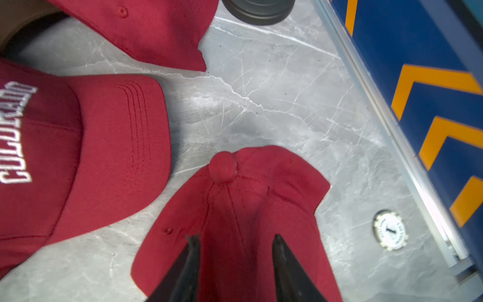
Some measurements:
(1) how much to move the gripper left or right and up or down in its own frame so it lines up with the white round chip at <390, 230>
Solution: It's 17.6 cm right and 7.8 cm down in the gripper's frame.
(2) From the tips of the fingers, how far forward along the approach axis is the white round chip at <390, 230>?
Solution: Something like 7.3 cm.
